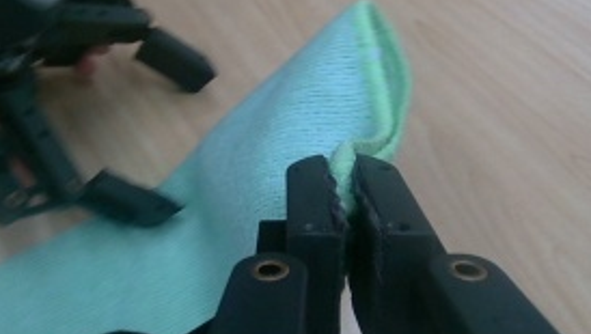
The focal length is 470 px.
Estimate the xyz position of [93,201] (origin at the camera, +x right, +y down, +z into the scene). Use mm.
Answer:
(-86, 15, 199)

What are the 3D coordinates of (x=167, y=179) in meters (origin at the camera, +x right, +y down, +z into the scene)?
(-0.066, 0.007, 0.240)

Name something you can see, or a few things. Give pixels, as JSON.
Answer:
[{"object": "cloth", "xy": [272, 158]}]

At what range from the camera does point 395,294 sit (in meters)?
0.08

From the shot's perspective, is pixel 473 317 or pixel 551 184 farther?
pixel 551 184

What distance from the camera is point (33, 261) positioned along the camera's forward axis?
21.6cm

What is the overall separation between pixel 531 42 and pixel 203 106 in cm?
20.5

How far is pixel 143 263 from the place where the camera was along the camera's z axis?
21.2cm

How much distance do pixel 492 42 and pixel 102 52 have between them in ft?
0.75

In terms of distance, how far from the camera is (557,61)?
0.924 ft

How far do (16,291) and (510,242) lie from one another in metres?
0.23

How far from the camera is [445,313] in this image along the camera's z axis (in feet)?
0.21

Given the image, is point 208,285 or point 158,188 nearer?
point 208,285

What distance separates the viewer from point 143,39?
9.60 inches

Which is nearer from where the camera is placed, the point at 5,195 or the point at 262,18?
the point at 5,195

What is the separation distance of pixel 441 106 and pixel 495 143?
0.04 m

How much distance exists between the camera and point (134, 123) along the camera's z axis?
26.1 centimetres

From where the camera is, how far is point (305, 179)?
98 millimetres
